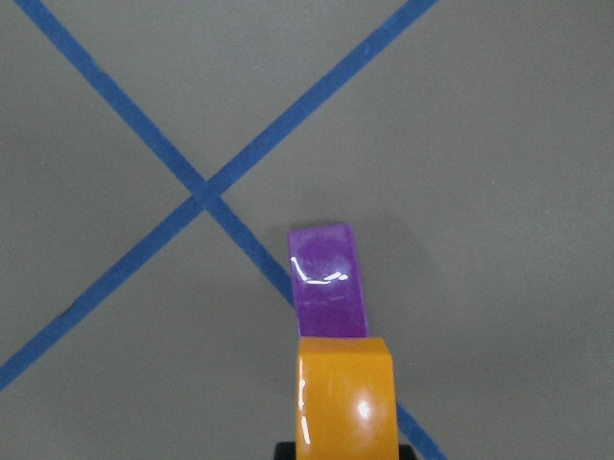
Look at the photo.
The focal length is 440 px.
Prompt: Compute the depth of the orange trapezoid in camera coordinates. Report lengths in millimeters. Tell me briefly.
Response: The depth at the orange trapezoid is 141 mm.

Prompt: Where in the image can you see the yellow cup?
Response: I don't see any yellow cup in this image.

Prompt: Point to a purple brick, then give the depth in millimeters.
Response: (328, 280), 197 mm

